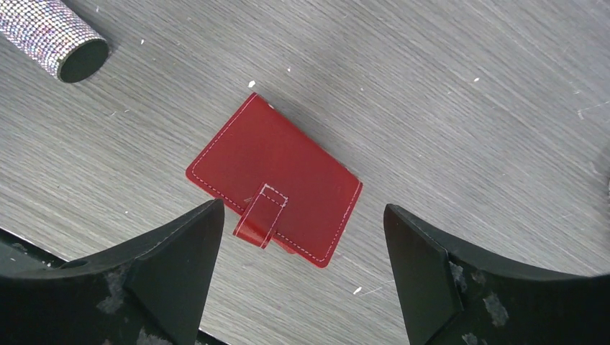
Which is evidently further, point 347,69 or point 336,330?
point 336,330

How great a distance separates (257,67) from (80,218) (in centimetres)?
17.4

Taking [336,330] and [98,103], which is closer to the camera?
[98,103]

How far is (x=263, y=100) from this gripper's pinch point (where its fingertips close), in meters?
0.099

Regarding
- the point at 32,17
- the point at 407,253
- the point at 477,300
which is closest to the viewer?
the point at 477,300

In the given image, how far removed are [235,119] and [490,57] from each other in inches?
7.88

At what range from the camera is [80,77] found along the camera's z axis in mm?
206

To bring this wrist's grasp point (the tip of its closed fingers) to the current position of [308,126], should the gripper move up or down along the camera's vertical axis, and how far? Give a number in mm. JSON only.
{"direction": "up", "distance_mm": 53}

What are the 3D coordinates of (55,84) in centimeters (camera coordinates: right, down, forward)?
(-17.6, -6.2, 21.5)

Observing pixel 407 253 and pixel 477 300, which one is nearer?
pixel 477 300

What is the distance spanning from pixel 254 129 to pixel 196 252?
4.25 inches

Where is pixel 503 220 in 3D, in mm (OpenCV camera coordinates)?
(168, 40, 263)

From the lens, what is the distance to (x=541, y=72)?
245 millimetres

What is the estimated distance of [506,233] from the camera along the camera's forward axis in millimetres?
265

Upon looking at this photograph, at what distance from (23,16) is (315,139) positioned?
0.188 metres

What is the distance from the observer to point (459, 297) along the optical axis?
0.075 meters

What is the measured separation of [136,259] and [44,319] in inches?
1.00

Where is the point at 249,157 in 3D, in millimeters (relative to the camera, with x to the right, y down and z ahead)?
(-37, -11, 199)

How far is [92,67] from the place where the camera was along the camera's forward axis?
208 mm

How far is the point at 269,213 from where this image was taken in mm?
189

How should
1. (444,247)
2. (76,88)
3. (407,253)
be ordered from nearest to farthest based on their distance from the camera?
(444,247) → (407,253) → (76,88)

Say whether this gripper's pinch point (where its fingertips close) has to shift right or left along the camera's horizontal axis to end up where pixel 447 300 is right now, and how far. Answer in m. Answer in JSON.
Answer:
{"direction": "right", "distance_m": 0.040}

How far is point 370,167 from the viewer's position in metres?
0.245

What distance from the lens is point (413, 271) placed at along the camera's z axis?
0.107 metres

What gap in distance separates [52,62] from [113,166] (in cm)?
7.6

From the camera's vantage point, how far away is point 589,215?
0.270m

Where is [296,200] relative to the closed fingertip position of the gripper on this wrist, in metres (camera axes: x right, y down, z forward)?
(-0.003, 0.000, 0.053)
